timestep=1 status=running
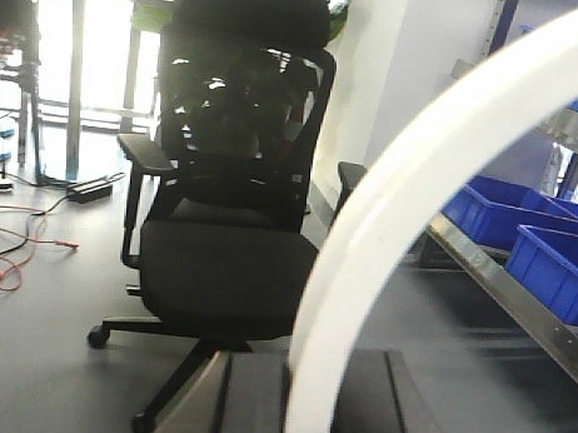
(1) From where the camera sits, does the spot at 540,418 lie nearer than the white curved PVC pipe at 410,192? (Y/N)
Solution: N
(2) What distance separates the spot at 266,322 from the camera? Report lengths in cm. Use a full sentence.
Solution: Measured from the camera, the spot at 266,322 is 138 cm away.
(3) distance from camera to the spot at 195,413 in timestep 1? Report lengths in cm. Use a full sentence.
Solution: The range from the camera to the spot at 195,413 in timestep 1 is 9 cm.
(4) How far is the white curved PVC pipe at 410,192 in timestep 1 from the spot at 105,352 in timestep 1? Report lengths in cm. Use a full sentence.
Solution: As the crow flies, the white curved PVC pipe at 410,192 in timestep 1 to the spot at 105,352 in timestep 1 is 179 cm.
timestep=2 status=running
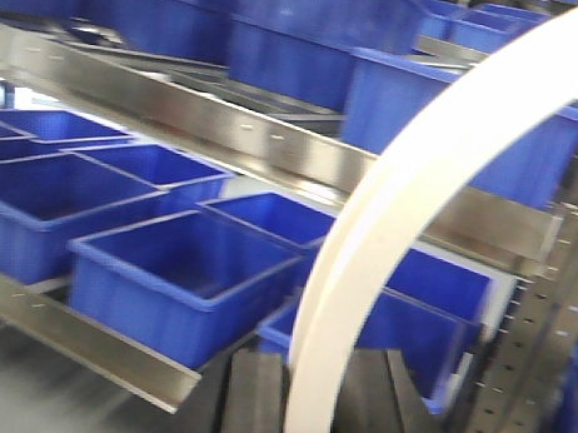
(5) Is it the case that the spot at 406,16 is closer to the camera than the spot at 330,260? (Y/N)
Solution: N
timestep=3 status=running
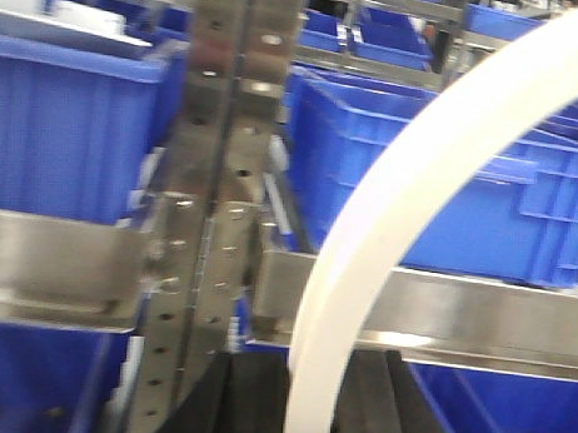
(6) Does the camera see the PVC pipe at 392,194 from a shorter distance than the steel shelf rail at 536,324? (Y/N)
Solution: Y
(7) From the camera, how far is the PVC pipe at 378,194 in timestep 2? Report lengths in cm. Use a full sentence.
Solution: Looking through the camera, the PVC pipe at 378,194 in timestep 2 is about 9 cm away.
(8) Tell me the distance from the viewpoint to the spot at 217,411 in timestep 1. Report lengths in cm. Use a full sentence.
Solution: Looking through the camera, the spot at 217,411 in timestep 1 is about 9 cm away.
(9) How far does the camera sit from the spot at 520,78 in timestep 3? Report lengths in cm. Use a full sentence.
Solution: The camera is separated from the spot at 520,78 in timestep 3 by 8 cm.
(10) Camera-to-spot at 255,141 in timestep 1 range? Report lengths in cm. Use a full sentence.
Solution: The range from the camera to the spot at 255,141 in timestep 1 is 177 cm.
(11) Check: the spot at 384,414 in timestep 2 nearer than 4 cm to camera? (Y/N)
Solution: N
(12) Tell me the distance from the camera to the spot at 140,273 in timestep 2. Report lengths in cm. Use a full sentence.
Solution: The range from the camera to the spot at 140,273 in timestep 2 is 123 cm.
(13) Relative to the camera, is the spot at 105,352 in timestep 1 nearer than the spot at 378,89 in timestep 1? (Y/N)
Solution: Y
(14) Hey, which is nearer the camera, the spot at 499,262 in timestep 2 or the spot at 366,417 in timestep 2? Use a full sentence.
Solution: Depth-wise, of the spot at 499,262 in timestep 2 and the spot at 366,417 in timestep 2, the nearer is the spot at 366,417 in timestep 2.
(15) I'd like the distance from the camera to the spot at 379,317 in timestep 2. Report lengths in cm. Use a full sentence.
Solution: The distance from the camera to the spot at 379,317 in timestep 2 is 151 cm.
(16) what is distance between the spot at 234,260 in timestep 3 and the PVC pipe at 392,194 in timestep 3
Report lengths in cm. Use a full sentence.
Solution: The straight-line distance between the spot at 234,260 in timestep 3 and the PVC pipe at 392,194 in timestep 3 is 58 cm.
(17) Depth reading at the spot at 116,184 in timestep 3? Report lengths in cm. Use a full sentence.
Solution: Looking through the camera, the spot at 116,184 in timestep 3 is about 58 cm away.
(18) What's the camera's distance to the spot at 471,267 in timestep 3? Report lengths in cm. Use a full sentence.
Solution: The camera depth at the spot at 471,267 in timestep 3 is 72 cm.
